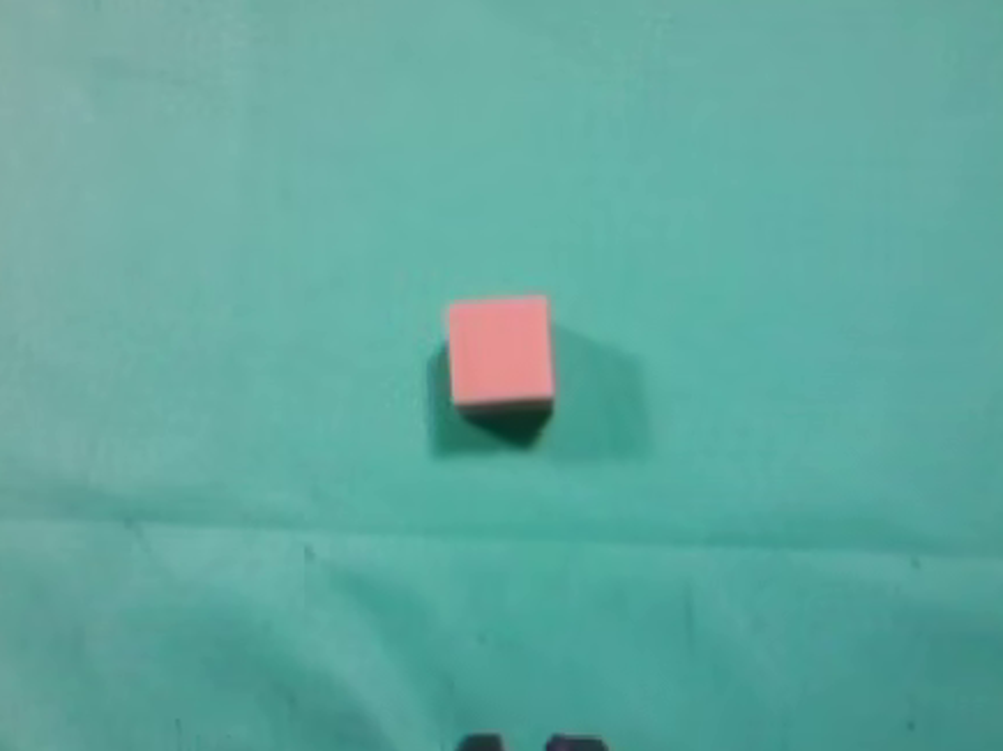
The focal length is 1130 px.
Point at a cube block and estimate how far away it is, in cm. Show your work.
Position in the image: (499, 351)
Opposite edges: (497, 300), (504, 410)
Size in the image = √((504 − 497)² + (410 − 300)²) = 110 px
Real size ≈ 3.3 cm
Distance = focal length × real size / size in the image = 1130 × 3.3 / 110 = 33.9 cm
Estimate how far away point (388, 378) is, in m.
0.37
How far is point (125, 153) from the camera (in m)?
0.38
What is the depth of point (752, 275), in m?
0.37
